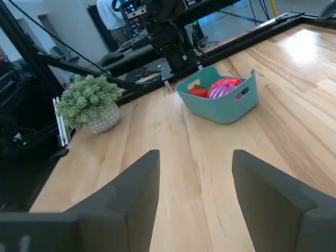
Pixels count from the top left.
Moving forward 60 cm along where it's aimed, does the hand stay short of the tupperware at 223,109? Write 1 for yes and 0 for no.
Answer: 0
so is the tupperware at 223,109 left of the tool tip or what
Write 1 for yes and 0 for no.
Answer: 0
